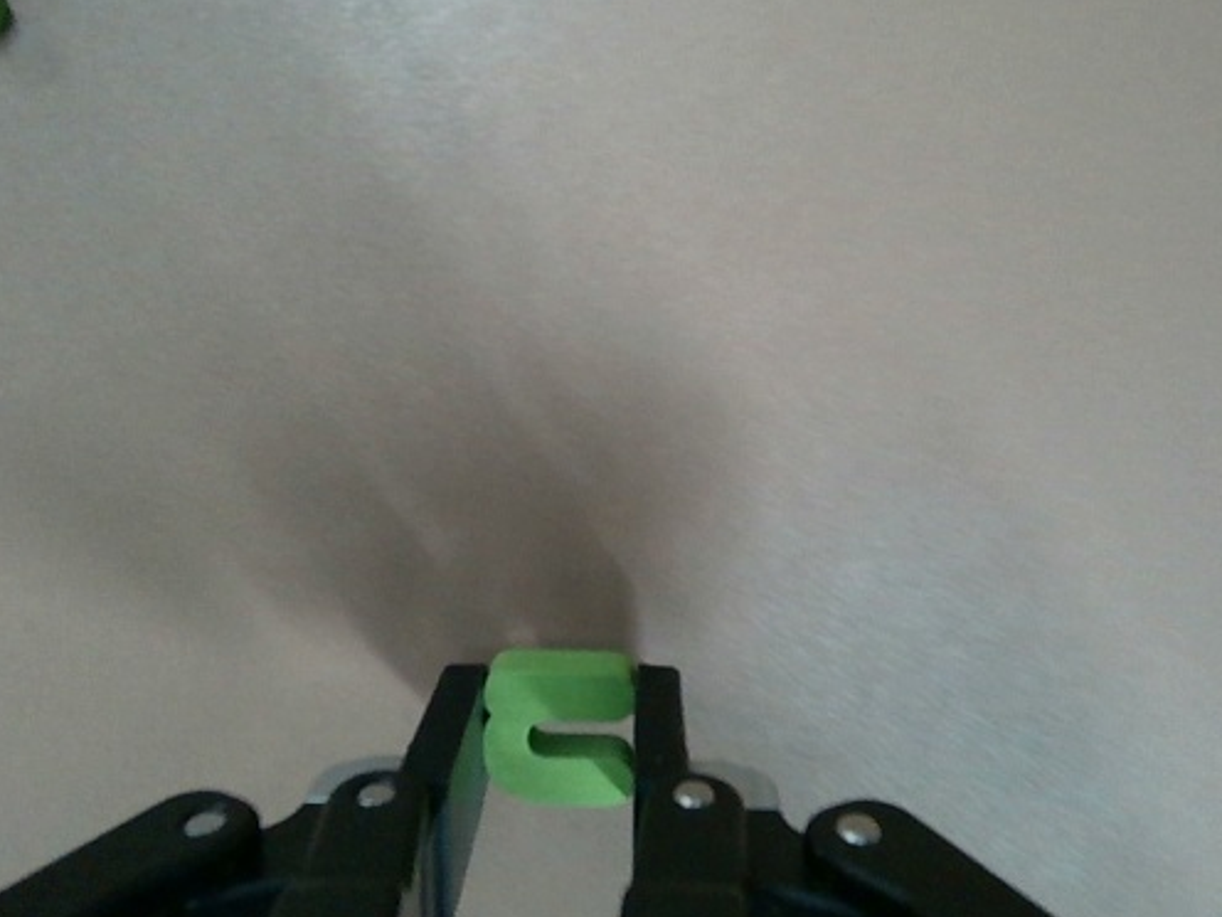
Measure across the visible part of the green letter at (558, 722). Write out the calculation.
Real size ≈ 2.5 cm
Edges: (558, 649), (558, 804)
Apparent size = 804 − 649 = 155 px
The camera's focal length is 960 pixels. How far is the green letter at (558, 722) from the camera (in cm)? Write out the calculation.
Depth = focal length × real size / apparent size = 960 × 2.5 / 155 = 15.5 cm
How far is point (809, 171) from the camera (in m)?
0.157
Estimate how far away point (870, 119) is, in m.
0.156
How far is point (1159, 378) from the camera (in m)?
0.165
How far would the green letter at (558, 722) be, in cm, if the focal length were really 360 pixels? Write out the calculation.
Depth = focal length × real size / apparent size = 360 × 2.5 / 155 = 5.8 cm
